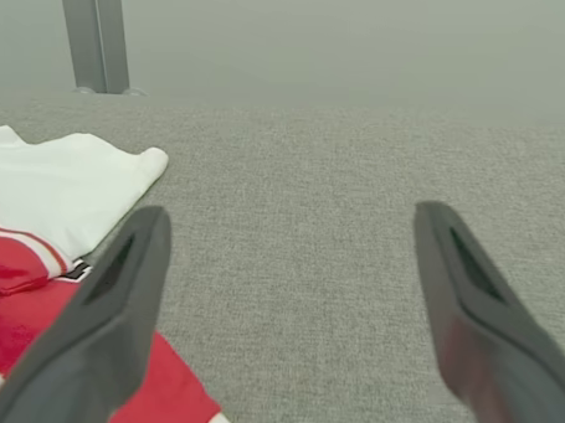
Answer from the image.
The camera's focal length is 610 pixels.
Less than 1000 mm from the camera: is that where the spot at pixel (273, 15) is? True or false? True.
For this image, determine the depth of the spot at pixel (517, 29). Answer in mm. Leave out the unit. 728
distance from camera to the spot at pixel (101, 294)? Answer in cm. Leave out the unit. 8.5
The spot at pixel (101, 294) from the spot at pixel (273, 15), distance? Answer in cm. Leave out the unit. 69.5
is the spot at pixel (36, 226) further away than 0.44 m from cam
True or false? False.
